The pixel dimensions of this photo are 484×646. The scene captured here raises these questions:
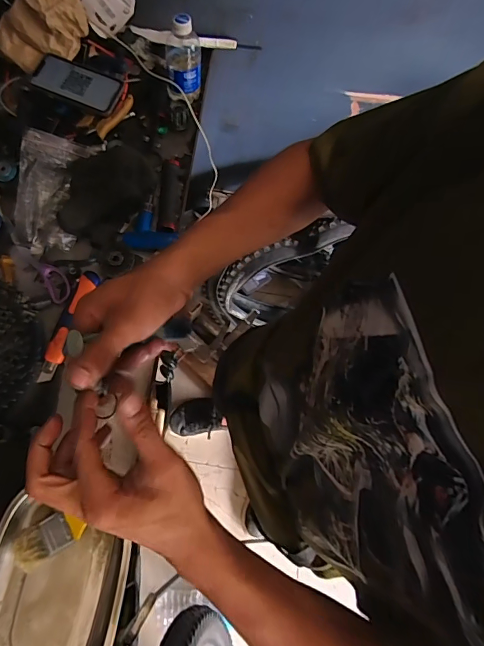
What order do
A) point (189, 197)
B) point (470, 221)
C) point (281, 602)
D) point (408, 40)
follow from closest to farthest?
point (470, 221) < point (281, 602) < point (408, 40) < point (189, 197)

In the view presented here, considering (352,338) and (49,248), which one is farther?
(49,248)

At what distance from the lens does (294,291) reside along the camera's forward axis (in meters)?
1.63

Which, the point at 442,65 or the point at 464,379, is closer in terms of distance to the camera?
the point at 464,379

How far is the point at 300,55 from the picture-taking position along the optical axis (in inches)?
31.02

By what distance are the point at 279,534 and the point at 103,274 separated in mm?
403

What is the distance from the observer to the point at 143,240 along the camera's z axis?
23.63 inches

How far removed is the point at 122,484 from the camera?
30.9 cm

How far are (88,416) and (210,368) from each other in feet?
3.64

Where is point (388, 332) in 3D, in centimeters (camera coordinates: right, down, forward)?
(8.6, 0.0, 26.9)

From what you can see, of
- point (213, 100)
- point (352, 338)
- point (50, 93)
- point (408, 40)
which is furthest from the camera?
point (213, 100)

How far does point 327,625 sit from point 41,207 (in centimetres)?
58.9

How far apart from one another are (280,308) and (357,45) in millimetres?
859

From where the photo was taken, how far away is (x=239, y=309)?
1363 mm

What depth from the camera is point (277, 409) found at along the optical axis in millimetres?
452

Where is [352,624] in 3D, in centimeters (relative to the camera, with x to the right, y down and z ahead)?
(7.7, 22.0, 38.0)

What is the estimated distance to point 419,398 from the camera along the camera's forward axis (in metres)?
0.25

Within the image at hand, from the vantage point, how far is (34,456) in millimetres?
320

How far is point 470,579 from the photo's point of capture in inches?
9.39

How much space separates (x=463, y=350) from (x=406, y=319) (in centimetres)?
3.5

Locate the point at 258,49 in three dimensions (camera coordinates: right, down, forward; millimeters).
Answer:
(32, -579, 765)

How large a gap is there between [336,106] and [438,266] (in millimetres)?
824

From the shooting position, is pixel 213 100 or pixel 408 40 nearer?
pixel 408 40
